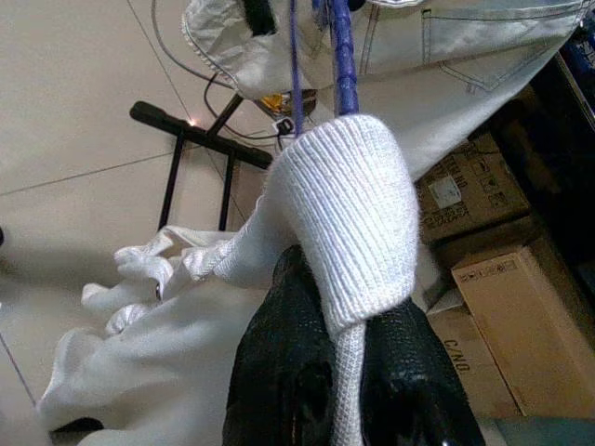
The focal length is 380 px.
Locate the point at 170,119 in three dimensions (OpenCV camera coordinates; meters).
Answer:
(-0.337, -0.264, 0.978)

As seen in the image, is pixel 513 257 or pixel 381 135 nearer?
pixel 381 135

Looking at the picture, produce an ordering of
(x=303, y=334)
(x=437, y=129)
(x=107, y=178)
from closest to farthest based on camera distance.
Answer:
1. (x=303, y=334)
2. (x=437, y=129)
3. (x=107, y=178)

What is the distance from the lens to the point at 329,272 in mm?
62

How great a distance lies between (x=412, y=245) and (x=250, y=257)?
0.049 meters

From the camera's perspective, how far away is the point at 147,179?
93.0 centimetres

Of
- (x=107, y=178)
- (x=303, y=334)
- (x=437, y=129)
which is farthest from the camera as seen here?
(x=107, y=178)

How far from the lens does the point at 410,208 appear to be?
0.225 feet

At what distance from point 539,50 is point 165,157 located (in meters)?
0.829

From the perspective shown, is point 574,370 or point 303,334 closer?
point 303,334

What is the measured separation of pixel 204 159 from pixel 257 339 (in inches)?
40.14

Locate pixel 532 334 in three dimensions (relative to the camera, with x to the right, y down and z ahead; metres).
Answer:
(0.613, 0.304, 0.968)

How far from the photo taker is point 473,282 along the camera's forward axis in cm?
105.0

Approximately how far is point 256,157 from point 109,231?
447 millimetres

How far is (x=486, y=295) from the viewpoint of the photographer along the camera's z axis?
3.379 feet

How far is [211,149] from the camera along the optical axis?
1.052 metres

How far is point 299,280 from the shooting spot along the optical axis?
0.065m

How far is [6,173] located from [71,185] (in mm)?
120

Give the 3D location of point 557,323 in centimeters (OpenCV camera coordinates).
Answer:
(65.2, 26.4, 92.9)

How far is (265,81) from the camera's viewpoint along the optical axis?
0.689 m

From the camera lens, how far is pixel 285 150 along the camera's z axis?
0.072 metres

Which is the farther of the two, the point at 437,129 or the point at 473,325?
the point at 473,325

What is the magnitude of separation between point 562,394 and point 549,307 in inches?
9.11
